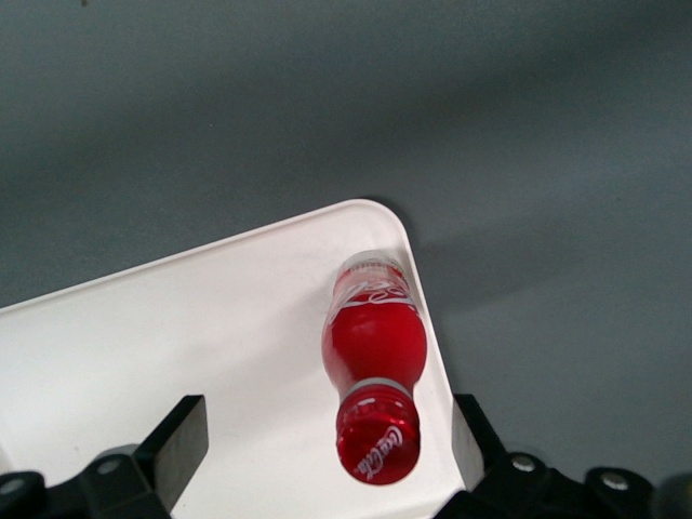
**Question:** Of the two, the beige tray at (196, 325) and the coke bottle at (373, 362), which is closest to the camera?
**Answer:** Should be the coke bottle.

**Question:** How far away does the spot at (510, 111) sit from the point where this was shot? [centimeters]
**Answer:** Close to 28.3 cm.

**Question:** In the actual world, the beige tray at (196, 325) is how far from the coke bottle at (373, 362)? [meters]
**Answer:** Roughly 0.191 m in a straight line.

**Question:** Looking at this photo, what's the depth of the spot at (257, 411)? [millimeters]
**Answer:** Approximately 330 mm.

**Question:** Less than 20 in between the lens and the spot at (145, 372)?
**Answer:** Yep.

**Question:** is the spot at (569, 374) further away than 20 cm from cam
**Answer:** Yep.

